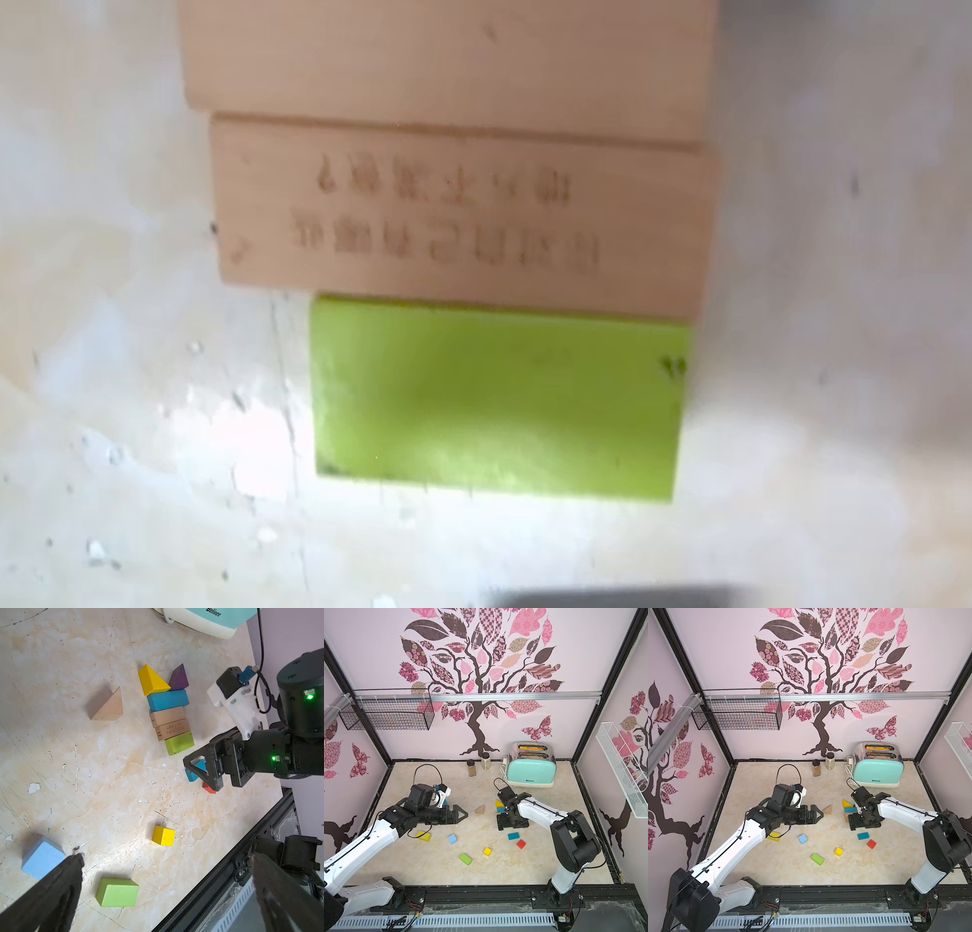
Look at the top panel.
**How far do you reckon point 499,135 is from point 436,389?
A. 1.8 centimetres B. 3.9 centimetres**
B

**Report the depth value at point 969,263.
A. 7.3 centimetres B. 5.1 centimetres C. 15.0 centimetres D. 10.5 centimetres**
D

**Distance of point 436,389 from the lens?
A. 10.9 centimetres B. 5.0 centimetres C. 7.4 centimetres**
A

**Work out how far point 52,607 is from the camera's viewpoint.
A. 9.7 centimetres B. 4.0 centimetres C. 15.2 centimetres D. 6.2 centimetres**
C

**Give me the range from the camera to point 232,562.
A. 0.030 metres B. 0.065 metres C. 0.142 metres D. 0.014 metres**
C

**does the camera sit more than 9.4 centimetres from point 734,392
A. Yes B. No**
A

